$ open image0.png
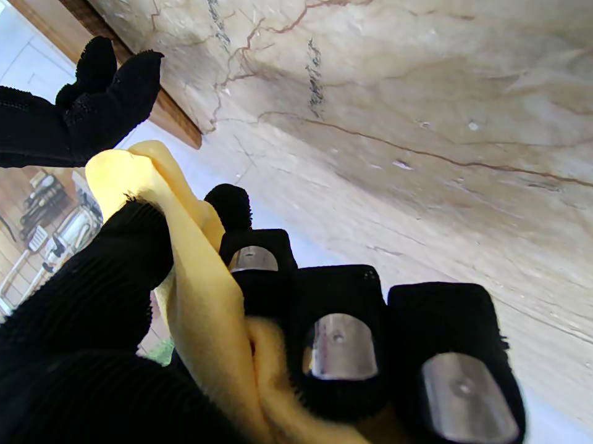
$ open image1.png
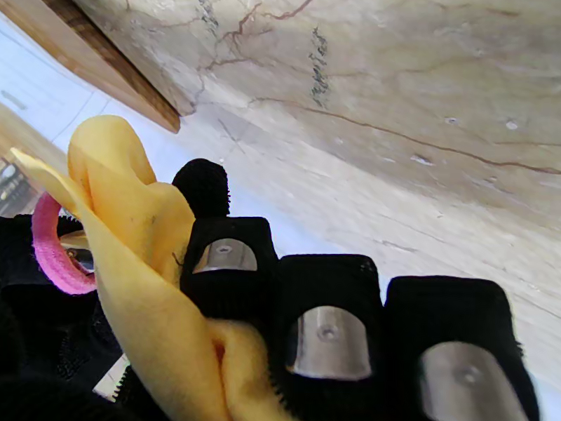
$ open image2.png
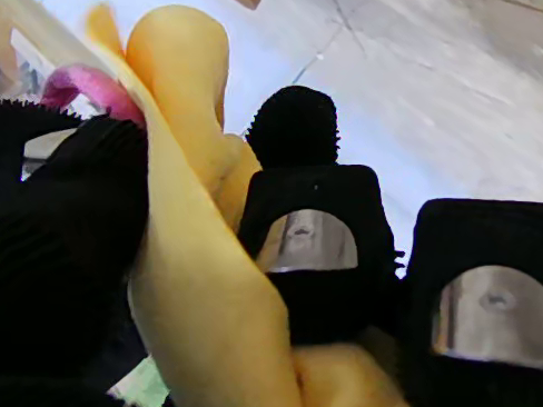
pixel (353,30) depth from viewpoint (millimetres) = 313
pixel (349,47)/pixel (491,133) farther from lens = pixel (349,47)
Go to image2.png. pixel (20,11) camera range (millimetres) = 755
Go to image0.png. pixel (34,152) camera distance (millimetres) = 167
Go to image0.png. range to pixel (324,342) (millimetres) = 59
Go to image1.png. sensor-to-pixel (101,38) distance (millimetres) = 289
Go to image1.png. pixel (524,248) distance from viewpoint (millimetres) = 158
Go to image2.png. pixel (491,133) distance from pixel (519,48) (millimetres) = 107
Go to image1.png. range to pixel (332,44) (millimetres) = 120
